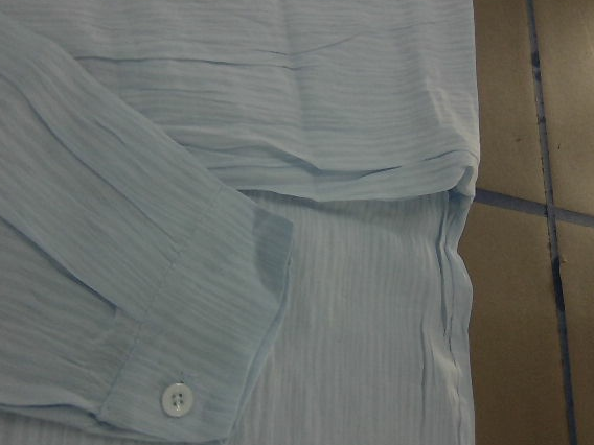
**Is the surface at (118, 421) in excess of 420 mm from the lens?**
no

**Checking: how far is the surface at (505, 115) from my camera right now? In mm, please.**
362 mm

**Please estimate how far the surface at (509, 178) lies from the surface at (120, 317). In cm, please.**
28 cm

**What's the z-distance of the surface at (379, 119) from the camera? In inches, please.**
11 in

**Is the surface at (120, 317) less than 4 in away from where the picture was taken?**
no

